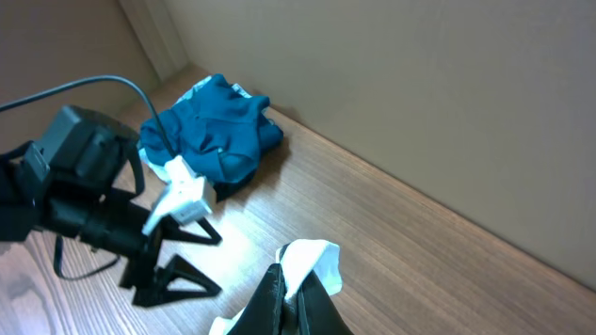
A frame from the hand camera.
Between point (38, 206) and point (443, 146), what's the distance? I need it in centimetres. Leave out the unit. 50.3
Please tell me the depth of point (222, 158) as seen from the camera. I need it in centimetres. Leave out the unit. 59.0
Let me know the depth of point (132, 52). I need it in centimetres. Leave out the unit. 82.9
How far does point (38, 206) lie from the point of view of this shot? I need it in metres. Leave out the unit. 0.260
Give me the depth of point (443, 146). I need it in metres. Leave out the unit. 0.473
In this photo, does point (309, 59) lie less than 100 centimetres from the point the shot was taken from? Yes.
